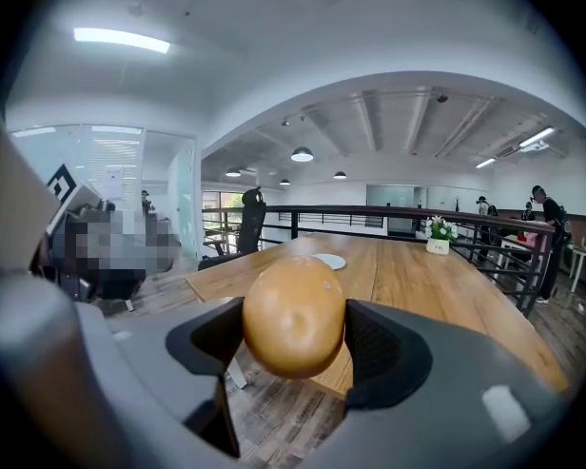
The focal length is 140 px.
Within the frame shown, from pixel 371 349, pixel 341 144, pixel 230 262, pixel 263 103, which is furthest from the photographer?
pixel 341 144

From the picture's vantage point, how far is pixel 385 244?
0.777 metres

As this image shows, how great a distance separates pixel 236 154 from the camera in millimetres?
5015

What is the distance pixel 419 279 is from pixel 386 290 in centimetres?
16.3

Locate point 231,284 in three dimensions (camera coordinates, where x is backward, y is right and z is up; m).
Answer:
(-0.395, -0.181, -0.150)

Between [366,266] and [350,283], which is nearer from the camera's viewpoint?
[350,283]

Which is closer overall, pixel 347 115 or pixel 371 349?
pixel 371 349

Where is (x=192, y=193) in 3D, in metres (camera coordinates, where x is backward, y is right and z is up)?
(-2.286, -1.862, 0.747)

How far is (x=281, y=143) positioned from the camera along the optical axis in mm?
4384

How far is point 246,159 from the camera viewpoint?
5.232m

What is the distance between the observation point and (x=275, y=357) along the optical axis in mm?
62

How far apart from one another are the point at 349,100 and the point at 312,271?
4.170 meters

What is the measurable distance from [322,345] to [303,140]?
18.048 ft

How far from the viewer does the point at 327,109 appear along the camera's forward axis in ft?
9.690

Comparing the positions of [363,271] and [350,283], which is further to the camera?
[363,271]

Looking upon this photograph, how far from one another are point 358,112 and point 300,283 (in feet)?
15.418

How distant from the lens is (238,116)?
1660 millimetres

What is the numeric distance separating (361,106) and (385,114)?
0.847 metres

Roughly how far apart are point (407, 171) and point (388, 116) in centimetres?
237.6

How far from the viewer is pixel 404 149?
4046 mm

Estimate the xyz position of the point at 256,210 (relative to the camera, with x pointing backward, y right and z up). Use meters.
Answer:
(-1.237, -0.325, 0.210)

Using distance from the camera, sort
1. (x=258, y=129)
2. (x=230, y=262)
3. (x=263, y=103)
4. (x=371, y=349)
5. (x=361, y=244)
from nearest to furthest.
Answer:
1. (x=371, y=349)
2. (x=230, y=262)
3. (x=361, y=244)
4. (x=263, y=103)
5. (x=258, y=129)

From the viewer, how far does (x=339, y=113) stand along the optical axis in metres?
3.070
